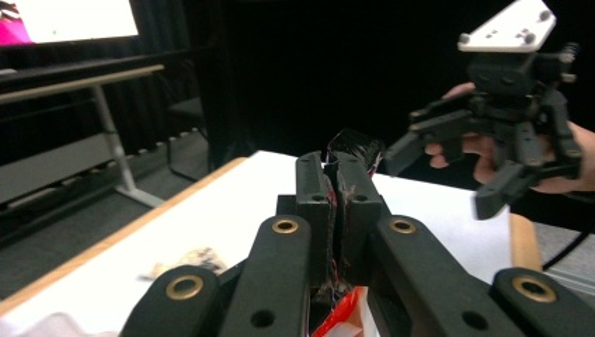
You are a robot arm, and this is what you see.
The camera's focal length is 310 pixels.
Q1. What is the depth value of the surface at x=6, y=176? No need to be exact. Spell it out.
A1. four feet

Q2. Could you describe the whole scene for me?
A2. A black gripper is holding a dark, shiny, crinkly item with some red on it above a white table with a wooden edge. On the right, a person's hand holds another black gripper with a white top. The background is dark, with a bright screen and another table on the left.

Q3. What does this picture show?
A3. It shows a black gripper pinching a shiny, crinkly black and red item over a white table while a hand holds a second gripper nearby.

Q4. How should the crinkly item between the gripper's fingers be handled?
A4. Grip it gently but firmly so that its thin, shiny material doesn't tear or slip.

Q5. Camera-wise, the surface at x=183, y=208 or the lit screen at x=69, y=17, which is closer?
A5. the surface at x=183, y=208

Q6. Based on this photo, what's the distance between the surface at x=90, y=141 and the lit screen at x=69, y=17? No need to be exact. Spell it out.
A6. two feet

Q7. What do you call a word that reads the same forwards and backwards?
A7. It's called a palindrome.

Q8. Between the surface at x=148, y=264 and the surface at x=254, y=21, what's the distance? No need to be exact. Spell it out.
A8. four feet

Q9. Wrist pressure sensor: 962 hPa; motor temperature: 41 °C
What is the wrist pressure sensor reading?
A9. The wrist pressure sensor reads 962 hPa.

